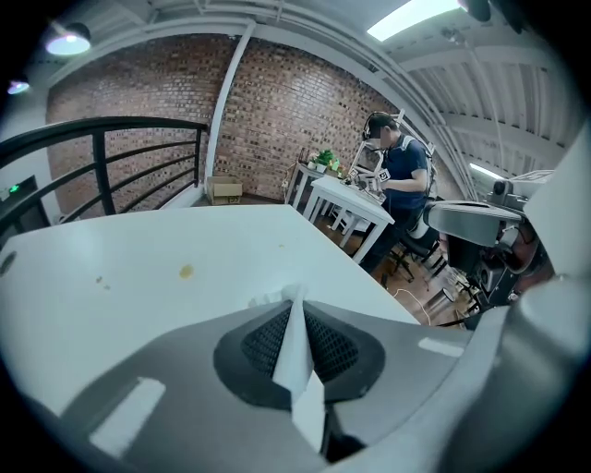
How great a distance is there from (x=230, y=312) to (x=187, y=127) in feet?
5.956

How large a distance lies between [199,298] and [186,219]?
0.534ft

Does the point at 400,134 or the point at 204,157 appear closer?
the point at 400,134

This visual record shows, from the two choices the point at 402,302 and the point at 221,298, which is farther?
the point at 402,302

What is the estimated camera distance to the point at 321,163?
4.806 feet

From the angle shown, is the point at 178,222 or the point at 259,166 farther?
the point at 259,166

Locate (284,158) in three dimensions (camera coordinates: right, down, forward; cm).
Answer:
(-12.5, -110.2, 189.9)

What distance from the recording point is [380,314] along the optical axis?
0.174 metres

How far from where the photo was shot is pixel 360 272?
0.815 ft

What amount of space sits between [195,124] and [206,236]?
181.7 cm

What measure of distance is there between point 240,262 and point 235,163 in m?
2.079

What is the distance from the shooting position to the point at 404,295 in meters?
1.341

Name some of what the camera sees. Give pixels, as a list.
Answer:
- tissue (291, 294)

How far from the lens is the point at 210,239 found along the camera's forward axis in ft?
0.652

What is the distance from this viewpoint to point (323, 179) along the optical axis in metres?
1.145

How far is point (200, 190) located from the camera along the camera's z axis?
5.624 ft

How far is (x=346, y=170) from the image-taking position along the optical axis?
2139 mm

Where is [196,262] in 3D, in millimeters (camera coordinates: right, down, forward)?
(-127, 39, 158)
